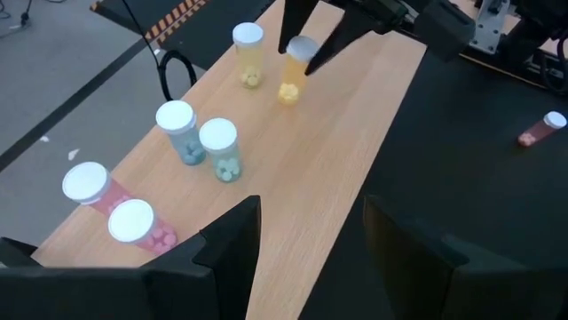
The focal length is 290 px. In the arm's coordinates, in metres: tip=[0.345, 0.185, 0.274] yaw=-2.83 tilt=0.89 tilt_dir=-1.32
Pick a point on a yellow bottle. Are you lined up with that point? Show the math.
Yellow bottle: pixel (293, 79)
Where the gripper would land if lowered straight down: (289, 272)
Offset right in the image ≈ 0.002 m
Offset up in the image ≈ 0.163 m
Image right, in the arm's axes = (cos(yaw), sin(yaw)) = (cos(-2.83), sin(-2.83)) = (-0.952, -0.307)
Image up, in the arm's axes = (-sin(yaw), cos(yaw)) = (0.307, -0.952)
Move = offset right × image right + offset up × image up = 0.002 × (-0.952, -0.307) + 0.163 × (0.307, -0.952) = (0.048, -0.156) m
Target = tip + move = (0.345, 0.185) + (0.048, -0.156) = (0.393, 0.029) m
Length of the move = √(0.048² + (-0.156)²) = 0.163 m
Lined up (within 0.02 m)? 0.163 ≥ 0.02, so no
